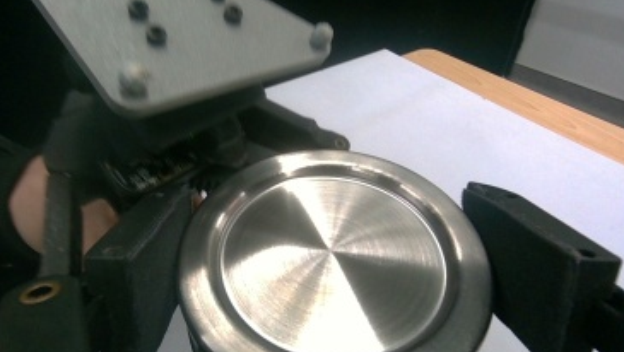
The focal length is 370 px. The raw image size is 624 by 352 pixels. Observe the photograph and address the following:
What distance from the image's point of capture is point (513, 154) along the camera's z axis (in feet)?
1.34

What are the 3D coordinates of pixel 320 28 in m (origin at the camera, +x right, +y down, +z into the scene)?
(0.002, -0.039, 0.099)

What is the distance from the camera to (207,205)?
0.277ft

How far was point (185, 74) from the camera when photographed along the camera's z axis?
0.08m

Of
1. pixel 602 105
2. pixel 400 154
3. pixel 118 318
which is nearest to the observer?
pixel 118 318

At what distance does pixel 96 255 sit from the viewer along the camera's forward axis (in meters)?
0.06

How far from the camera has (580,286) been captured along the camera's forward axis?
67 mm

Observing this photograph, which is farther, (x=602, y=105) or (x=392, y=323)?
(x=602, y=105)

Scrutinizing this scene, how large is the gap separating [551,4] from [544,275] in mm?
1798

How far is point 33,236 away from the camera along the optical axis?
162mm

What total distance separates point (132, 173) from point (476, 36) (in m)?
1.45

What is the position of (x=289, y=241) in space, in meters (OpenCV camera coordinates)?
(-0.005, 0.014, 0.081)

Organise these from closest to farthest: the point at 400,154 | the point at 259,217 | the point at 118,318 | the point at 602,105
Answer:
the point at 118,318 → the point at 259,217 → the point at 400,154 → the point at 602,105

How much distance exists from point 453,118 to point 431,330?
0.43m

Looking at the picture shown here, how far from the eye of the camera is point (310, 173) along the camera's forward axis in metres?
0.09

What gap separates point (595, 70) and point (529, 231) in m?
1.76

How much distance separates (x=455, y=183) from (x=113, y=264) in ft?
1.20

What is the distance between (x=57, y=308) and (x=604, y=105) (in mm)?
1763

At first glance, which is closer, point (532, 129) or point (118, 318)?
point (118, 318)

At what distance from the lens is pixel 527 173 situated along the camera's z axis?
38.5 cm

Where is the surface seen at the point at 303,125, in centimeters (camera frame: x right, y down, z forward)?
(-0.4, -2.0, 15.2)

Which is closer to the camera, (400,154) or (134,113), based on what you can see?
(134,113)

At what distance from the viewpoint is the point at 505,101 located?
0.52 m
